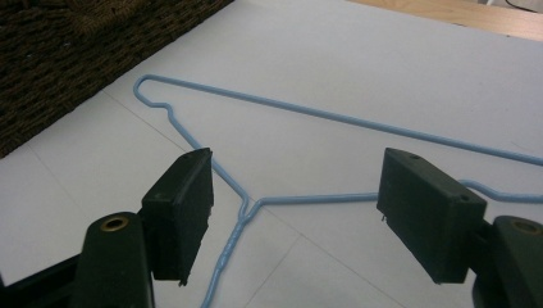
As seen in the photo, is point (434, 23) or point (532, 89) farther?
point (434, 23)

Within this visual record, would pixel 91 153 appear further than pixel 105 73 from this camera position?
No

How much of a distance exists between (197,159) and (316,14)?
1.102 feet

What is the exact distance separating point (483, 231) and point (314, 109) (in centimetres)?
19.6

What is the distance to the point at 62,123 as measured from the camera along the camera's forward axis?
0.295 m

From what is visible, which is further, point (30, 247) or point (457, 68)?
point (457, 68)

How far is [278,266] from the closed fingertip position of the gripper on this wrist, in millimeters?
92

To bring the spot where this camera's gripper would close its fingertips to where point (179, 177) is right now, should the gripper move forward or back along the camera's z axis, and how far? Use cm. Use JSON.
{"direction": "back", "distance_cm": 3.1}

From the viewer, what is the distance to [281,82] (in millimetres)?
288

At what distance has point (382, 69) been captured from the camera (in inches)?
10.99

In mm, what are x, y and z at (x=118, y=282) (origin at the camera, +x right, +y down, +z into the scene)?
(-28, 23, 50)

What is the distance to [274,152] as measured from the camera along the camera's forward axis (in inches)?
9.25

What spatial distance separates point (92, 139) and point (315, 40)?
0.865 feet

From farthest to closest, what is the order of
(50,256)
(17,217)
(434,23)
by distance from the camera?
(434,23)
(17,217)
(50,256)

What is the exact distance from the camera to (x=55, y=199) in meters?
0.235

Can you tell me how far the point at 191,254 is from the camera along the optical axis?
0.264ft

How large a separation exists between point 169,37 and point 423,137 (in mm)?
321

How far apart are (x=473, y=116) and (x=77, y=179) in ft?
1.134

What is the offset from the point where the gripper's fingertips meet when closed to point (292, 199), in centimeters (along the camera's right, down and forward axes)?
(0.7, 2.5, 9.3)

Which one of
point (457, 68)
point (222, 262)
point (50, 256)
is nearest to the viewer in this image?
point (222, 262)

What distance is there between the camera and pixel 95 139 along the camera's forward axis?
0.274 m

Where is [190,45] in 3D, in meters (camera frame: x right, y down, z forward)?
(-0.103, -0.139, 0.356)

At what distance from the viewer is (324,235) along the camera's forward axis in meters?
0.187

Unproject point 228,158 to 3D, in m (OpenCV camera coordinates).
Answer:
(-0.035, 0.004, 0.237)

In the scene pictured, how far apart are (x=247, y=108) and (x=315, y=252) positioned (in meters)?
0.150

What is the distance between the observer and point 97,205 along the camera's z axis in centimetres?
22.5

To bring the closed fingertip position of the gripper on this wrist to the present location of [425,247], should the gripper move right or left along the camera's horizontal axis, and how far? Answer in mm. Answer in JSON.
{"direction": "right", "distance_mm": 35}
